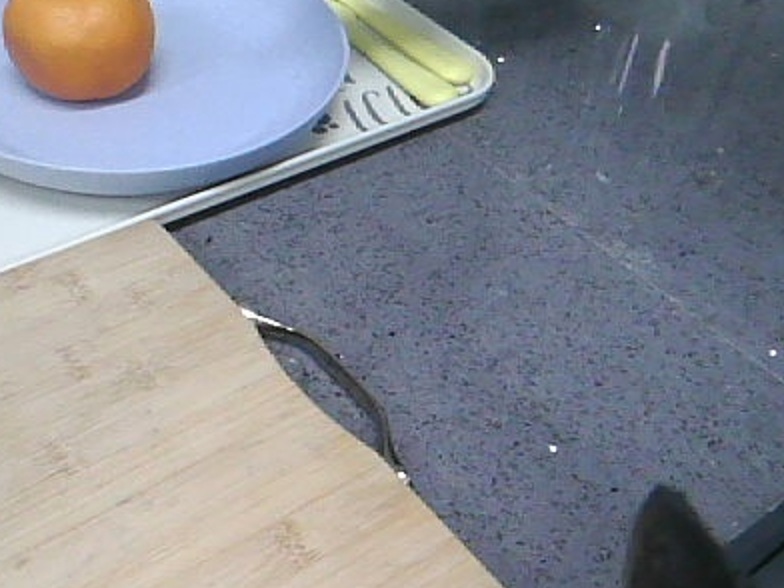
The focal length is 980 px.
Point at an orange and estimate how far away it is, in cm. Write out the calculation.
Location: (77, 15)
Opposite edges: (3, 27), (155, 27)
Size in pixels = 155 - 3 = 152 px
True size: about 7.2 cm
Depth = focal length * true size / size in pixels = 980 * 7.2 / 152 = 46.4 cm
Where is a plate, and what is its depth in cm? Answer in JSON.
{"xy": [251, 59], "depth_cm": 55.0}
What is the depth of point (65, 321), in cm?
38.9
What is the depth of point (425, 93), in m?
0.53
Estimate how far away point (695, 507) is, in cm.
36.4
